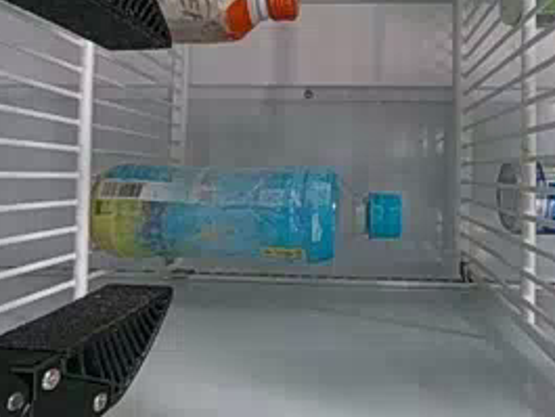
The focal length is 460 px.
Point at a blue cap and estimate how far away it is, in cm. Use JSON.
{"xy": [384, 202], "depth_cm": 30.1}
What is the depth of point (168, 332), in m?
0.290
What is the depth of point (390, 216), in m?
0.298
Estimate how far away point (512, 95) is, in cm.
45.4
